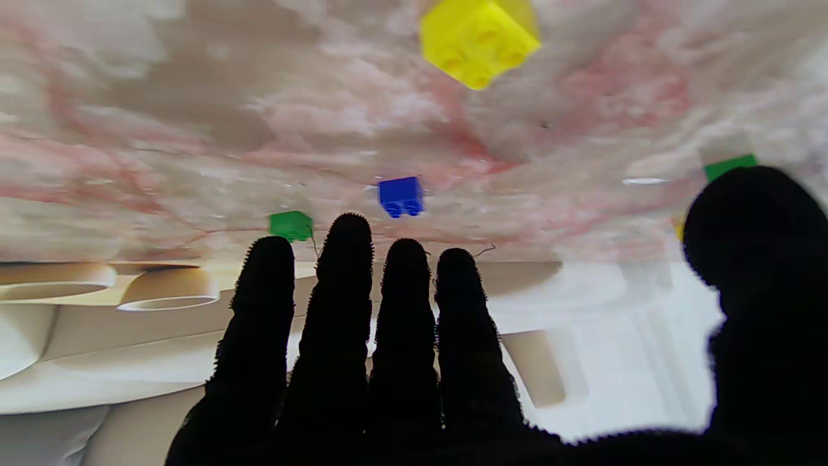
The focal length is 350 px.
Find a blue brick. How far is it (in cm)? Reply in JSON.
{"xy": [400, 195], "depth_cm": 28.1}
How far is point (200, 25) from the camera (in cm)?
14.1
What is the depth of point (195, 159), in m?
0.241
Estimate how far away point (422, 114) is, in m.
0.204
